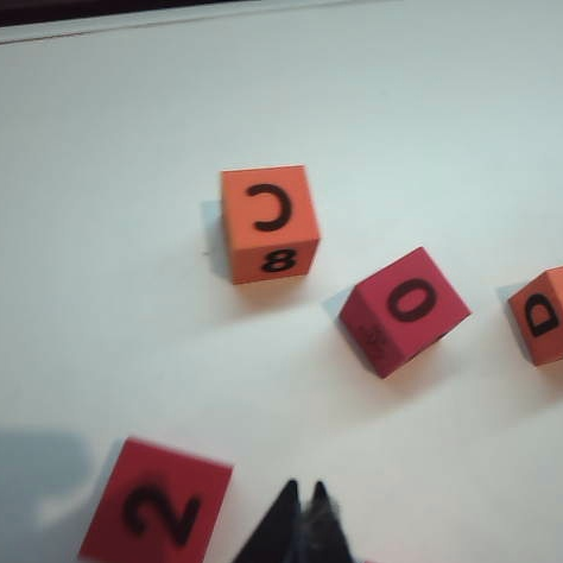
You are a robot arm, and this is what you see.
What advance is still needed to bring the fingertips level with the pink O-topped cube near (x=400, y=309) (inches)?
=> 7.6
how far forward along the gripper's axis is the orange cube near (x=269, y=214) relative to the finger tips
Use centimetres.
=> 22.4
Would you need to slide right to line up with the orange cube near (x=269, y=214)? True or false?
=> false
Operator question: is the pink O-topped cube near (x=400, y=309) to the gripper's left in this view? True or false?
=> false
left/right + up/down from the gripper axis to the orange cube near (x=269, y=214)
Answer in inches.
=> 1.7 left, then 1.3 down
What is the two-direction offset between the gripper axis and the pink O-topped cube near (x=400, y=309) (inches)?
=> 1.3 right, then 3.1 down
